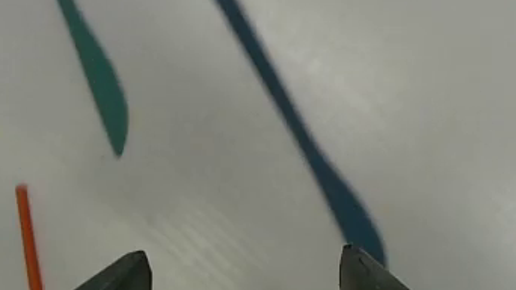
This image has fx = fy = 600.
From the camera's view, which way, left or right, would the gripper need to slide to meet the teal stick at (100, 73)? -> left
Compared with the left side of the image, does the right side show less or more of the thin orange stick at (32, 266)? -> less
